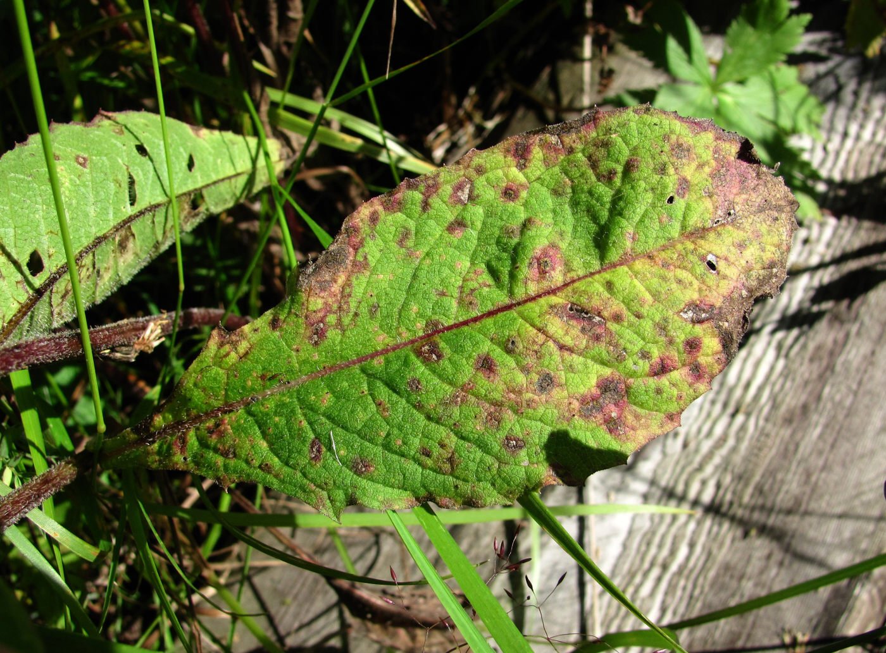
(1) Roughly how far is the reddish leaf midrib at (387,349) from the fungal spot on leaf at (606,404) in the actual scene? In centimeters, please.
Solution: 3.5 cm
(2) How big is the reddish leaf midrib at (387,349) along its longest side? In centimeters, please.
Solution: 10.7 cm
(3) Farther one, the reddish leaf midrib at (387,349) or the thin grass stalk at (273,183)?
Solution: the thin grass stalk
